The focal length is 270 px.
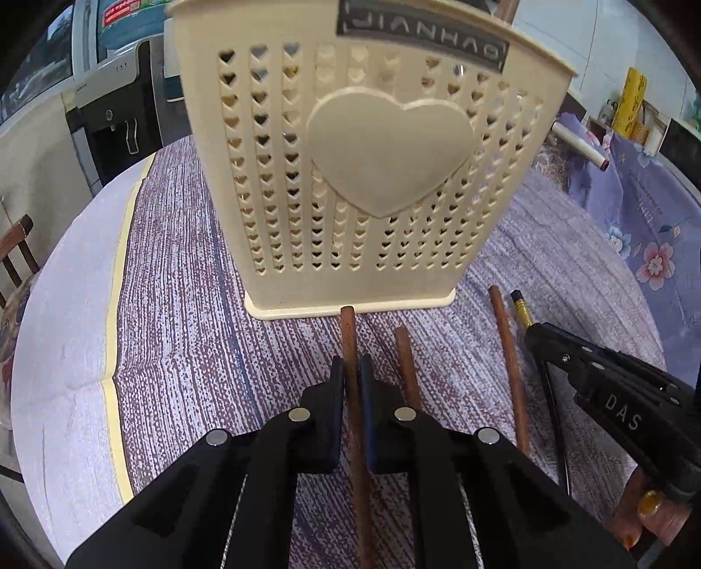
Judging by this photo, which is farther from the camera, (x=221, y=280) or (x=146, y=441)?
(x=221, y=280)

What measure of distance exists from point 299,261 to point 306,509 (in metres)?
0.12

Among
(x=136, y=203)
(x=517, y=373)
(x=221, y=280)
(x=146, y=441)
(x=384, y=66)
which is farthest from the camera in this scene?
(x=136, y=203)

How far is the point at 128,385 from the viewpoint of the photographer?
10.9 cm

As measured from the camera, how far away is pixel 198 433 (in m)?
0.10

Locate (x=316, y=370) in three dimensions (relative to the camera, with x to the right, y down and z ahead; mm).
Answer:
(-18, 39, 134)

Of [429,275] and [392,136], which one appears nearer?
[392,136]

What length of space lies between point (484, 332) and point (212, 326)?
0.548 feet

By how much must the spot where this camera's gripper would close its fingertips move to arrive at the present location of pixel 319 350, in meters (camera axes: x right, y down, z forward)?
(-0.017, -0.005, 0.010)

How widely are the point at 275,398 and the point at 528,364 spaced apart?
0.15 metres

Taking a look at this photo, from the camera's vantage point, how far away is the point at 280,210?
0.309 feet

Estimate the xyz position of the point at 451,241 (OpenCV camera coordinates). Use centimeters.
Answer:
(4.9, -2.6, 12.2)

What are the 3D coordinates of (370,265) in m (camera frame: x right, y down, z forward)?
(0.009, -0.014, 0.128)

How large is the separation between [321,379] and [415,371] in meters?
0.05

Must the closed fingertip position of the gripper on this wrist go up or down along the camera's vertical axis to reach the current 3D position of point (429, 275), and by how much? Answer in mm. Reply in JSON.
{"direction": "up", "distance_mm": 45}

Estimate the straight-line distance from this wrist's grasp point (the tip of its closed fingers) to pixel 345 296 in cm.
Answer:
3.7

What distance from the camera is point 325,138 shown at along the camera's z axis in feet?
0.23

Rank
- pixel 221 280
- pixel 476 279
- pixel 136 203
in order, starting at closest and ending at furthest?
1. pixel 221 280
2. pixel 476 279
3. pixel 136 203

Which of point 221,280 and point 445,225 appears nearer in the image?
point 445,225

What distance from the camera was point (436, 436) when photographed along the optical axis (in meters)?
0.07

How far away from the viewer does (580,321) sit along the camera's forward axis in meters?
0.17

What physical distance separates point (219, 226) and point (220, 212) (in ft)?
0.39

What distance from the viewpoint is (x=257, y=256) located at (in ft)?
0.37

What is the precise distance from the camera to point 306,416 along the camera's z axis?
0.07 meters

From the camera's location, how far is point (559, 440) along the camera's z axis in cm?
11.0

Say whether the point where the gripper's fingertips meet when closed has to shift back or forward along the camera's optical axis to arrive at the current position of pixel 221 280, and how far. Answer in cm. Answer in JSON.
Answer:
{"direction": "forward", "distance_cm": 3.2}

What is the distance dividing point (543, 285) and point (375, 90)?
0.21 meters
